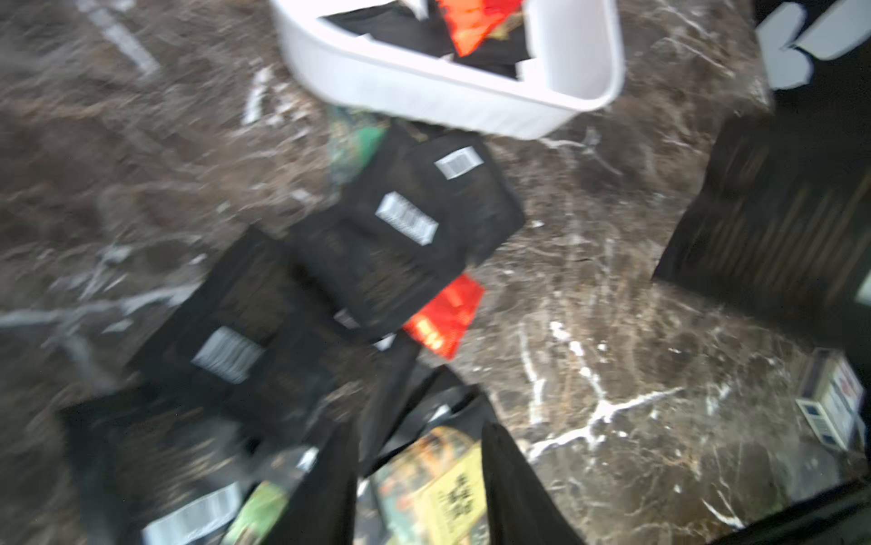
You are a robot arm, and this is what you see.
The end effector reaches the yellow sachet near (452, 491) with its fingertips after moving 1.4 centimeters right, 10.2 centimeters down and 4.0 centimeters forward.
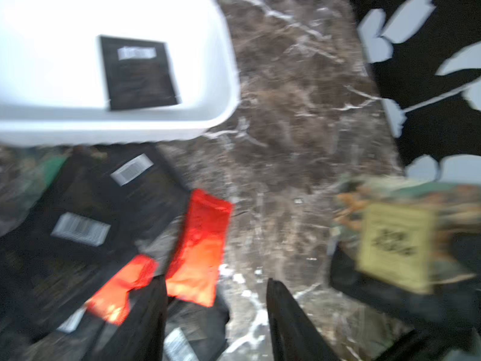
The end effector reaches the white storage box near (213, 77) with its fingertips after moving 1.0 centimeters left, 7.7 centimeters up and 19.4 centimeters forward.
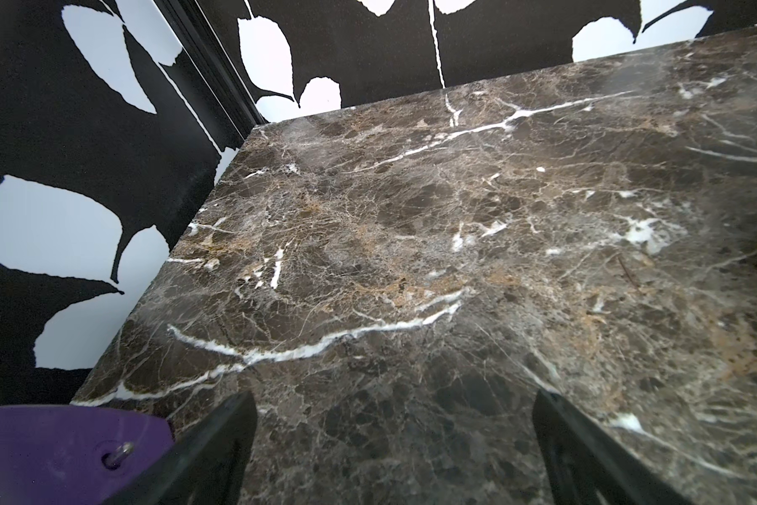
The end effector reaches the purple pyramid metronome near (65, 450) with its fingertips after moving 14.6 centimeters left, 4.3 centimeters down and 1.1 centimeters forward.
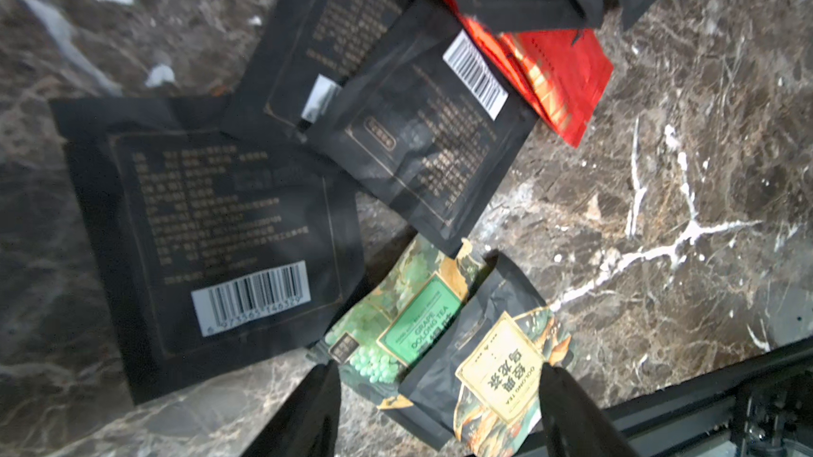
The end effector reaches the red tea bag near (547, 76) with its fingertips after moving 4.6 centimeters right, 7.0 centimeters up and 9.3 centimeters forward.
